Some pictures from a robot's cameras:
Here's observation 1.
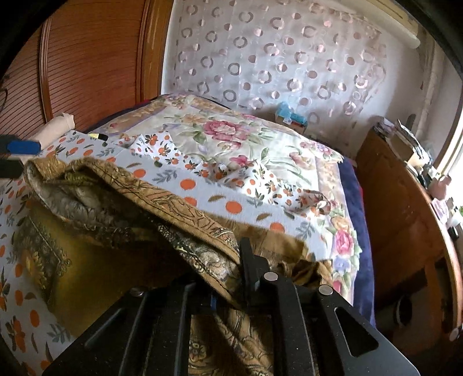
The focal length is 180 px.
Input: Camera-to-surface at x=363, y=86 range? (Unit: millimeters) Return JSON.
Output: {"estimate_mm": 1109}
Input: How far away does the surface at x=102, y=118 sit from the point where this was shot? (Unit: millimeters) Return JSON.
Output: {"estimate_mm": 774}
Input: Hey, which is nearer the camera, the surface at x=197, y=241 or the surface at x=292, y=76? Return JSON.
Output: {"estimate": "surface at x=197, y=241"}
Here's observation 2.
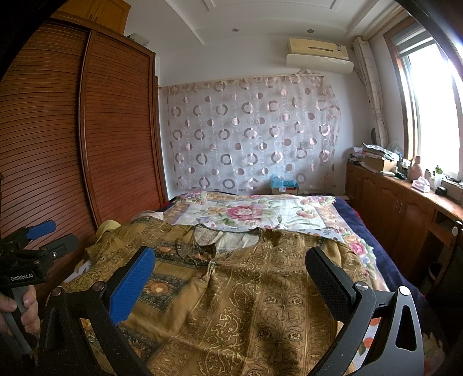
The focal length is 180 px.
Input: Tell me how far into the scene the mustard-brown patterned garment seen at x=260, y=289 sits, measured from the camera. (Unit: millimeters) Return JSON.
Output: {"estimate_mm": 288}
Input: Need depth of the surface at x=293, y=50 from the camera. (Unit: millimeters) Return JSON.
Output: {"estimate_mm": 1417}
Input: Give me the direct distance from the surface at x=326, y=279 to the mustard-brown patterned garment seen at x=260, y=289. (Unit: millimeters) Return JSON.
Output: {"estimate_mm": 241}
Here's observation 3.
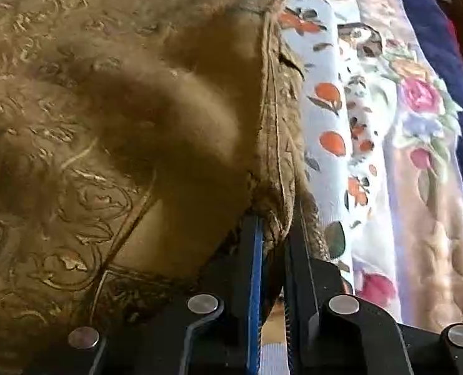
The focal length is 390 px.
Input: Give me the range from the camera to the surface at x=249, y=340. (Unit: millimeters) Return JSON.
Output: {"estimate_mm": 74}
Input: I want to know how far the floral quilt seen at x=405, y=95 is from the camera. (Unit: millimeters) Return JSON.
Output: {"estimate_mm": 723}
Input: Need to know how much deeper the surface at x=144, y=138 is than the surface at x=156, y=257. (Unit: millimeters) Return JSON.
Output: {"estimate_mm": 30}
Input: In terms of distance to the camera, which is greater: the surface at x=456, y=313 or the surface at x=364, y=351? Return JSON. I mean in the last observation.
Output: {"estimate": "surface at x=456, y=313"}
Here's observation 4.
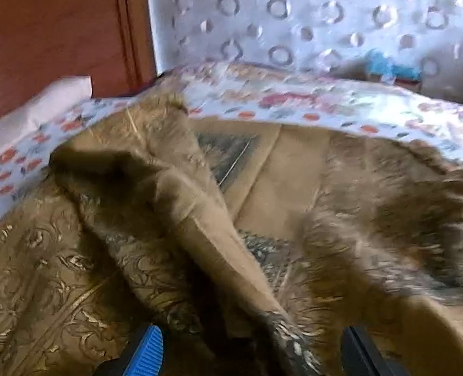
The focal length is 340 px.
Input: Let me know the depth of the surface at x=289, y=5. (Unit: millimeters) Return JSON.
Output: {"estimate_mm": 1773}
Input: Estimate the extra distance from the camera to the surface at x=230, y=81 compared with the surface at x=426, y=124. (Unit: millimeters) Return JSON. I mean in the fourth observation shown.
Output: {"estimate_mm": 332}
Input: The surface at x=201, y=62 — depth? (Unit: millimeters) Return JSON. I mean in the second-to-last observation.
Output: {"estimate_mm": 181}
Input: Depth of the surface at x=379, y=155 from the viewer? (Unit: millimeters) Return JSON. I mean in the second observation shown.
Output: {"estimate_mm": 1209}
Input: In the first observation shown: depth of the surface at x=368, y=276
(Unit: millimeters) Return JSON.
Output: {"estimate_mm": 535}
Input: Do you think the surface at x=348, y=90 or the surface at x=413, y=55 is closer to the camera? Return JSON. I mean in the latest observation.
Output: {"estimate": "surface at x=348, y=90"}
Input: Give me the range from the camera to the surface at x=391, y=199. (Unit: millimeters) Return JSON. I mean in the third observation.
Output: {"estimate_mm": 557}
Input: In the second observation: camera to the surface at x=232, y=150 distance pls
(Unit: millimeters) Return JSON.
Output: {"estimate_mm": 2103}
